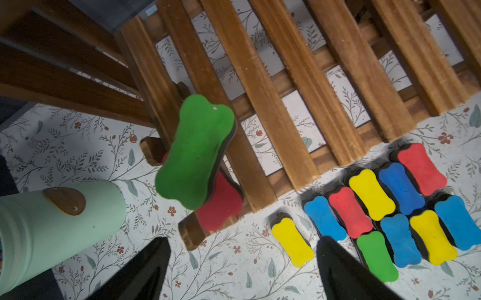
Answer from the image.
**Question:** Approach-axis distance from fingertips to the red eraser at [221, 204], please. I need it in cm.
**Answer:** 3.4 centimetres.

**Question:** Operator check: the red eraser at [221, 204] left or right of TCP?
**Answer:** Left.

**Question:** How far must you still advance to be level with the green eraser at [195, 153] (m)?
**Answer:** 0.036 metres.

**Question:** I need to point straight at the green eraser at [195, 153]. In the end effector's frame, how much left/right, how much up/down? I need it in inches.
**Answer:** 1.2 inches to the left and 1.4 inches up.

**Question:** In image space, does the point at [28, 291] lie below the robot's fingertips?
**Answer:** Yes.

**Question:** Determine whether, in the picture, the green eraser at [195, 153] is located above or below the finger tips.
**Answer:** Above.

